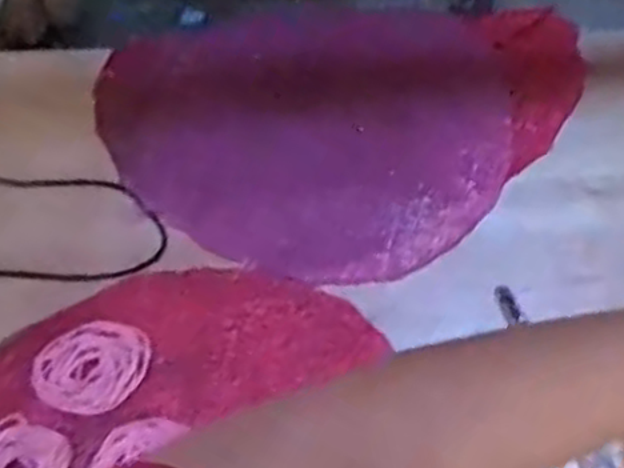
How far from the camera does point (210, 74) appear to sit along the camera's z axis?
0.86m

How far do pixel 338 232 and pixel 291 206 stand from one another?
4.7 cm

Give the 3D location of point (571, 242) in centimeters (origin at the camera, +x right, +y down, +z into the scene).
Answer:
(22.5, 0.7, 72.2)

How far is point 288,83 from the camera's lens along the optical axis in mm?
836

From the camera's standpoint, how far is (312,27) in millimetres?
895

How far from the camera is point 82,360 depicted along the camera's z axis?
0.69 meters

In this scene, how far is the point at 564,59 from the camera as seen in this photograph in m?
0.86

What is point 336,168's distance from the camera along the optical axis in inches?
30.57

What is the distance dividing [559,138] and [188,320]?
36.8 cm

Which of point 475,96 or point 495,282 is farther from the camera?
point 475,96

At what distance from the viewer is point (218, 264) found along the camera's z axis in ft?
2.40

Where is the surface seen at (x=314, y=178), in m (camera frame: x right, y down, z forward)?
(0.004, -0.049, 0.771)

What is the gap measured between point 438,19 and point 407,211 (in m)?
0.29

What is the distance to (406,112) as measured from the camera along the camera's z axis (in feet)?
2.67

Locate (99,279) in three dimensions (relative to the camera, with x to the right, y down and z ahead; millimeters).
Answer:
(-170, 38, 749)

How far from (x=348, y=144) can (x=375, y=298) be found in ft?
0.52

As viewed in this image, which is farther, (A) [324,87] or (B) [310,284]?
(A) [324,87]

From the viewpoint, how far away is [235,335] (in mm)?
697

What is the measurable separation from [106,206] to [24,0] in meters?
0.41

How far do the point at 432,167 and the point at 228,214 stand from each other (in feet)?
0.60
